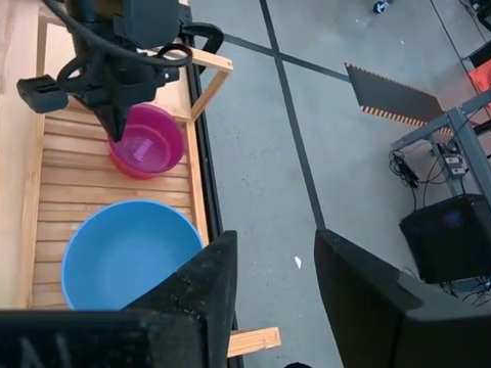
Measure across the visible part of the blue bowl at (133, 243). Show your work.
Physical span ≈ 14.2 cm
Opposite edges: (63, 292), (177, 213)
Span in pixels = √((177 - 63)² + (292 - 213)²) = 139 px
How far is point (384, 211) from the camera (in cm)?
227.1
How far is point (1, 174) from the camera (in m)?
0.434
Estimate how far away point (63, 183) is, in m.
0.466
